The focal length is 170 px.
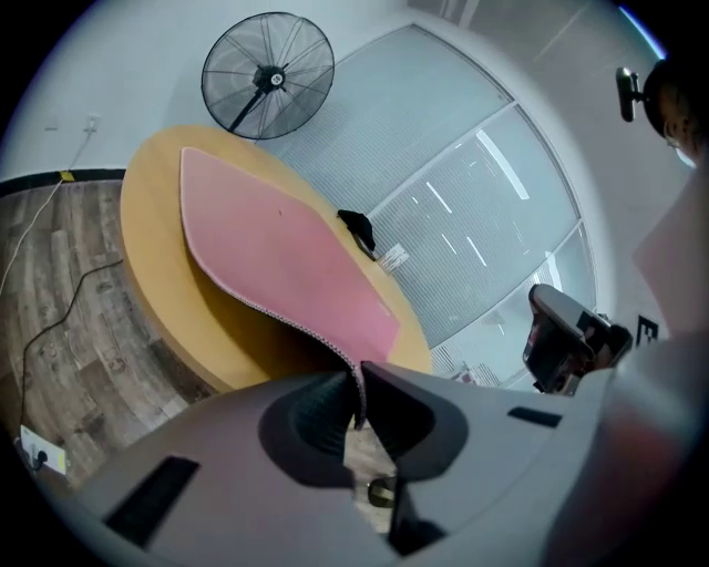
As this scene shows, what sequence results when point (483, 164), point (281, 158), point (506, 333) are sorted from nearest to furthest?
point (483, 164)
point (281, 158)
point (506, 333)

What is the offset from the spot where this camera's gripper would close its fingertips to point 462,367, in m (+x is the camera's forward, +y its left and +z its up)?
(1.091, -0.920, -0.662)

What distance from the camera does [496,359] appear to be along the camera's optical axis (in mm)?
1140

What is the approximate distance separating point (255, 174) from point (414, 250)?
94.2 cm

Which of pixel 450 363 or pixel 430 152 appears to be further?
pixel 450 363

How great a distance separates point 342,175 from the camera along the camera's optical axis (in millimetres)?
939

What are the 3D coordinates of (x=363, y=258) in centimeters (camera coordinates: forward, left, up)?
(60.2, -3.5, 9.3)

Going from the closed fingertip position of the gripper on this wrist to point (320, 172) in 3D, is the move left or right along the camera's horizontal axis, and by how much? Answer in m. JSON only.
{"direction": "left", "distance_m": 0.224}

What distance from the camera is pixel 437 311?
111.2 cm

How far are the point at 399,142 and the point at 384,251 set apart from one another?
0.70 m

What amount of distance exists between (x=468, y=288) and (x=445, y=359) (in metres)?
0.62

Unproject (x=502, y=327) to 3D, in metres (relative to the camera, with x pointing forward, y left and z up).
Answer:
(1.050, -1.177, -0.345)

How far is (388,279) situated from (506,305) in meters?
1.05

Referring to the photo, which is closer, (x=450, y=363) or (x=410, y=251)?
(x=410, y=251)

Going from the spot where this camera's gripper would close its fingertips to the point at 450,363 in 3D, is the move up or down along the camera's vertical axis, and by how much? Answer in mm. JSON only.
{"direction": "down", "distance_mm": 619}

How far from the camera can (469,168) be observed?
2.600 ft

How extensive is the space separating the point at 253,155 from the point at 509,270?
1.52 m

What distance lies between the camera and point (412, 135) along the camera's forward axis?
79.0 cm

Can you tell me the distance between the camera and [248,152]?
35.3 centimetres

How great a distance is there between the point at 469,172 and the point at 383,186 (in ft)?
1.82

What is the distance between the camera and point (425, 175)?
0.86 m

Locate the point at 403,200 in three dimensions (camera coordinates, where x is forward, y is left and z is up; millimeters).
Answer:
(934, -301, 506)

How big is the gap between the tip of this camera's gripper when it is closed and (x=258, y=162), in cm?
53.7

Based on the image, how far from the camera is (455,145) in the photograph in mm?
757

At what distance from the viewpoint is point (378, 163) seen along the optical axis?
884 millimetres

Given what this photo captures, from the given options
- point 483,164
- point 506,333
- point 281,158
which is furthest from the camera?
point 506,333
